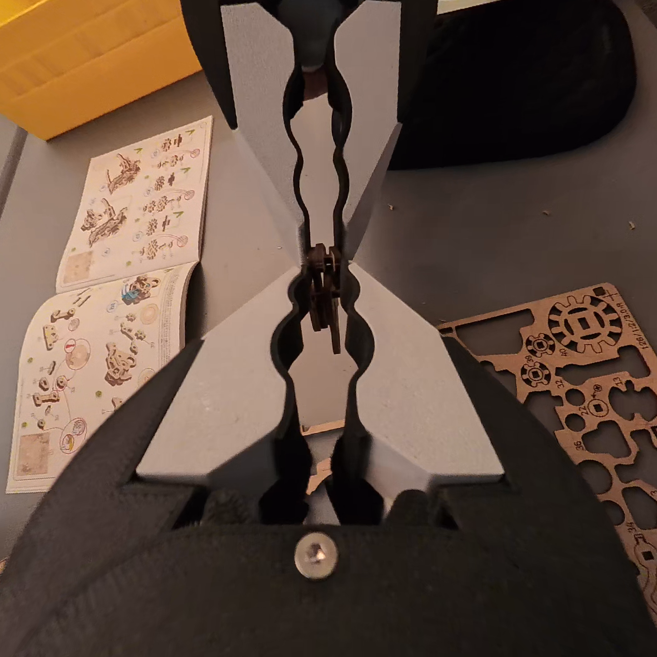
* **point (504, 262) camera depth:** 0.203 metres.
* **point (605, 230) distance from viewpoint:** 0.191 metres.
* **point-to-point distance point (504, 262)–point (605, 230):** 0.053 metres.
* **Euclidean point (598, 0)–point (281, 389):** 0.310 metres.
* **point (81, 234) minus point (77, 370) depth:** 0.064 metres.
* **point (570, 189) camera distance:** 0.203 metres.
* **closer to camera (point (281, 389) vs point (598, 0)):** Point (281, 389).
